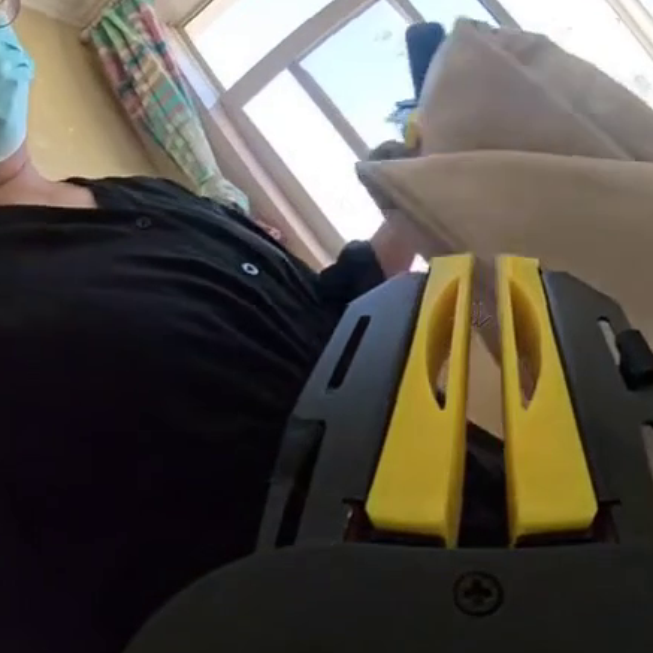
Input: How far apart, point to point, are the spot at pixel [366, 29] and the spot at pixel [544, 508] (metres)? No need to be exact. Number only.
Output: 2.0
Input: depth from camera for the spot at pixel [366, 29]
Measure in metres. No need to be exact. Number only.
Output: 1.6
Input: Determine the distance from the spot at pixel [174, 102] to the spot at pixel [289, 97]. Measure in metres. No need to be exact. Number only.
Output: 0.5
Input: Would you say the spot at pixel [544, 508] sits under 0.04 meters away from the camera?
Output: Nope.
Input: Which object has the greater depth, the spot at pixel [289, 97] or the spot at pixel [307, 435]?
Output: spot at pixel [289, 97]
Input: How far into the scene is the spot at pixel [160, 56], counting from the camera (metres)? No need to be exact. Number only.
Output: 1.6
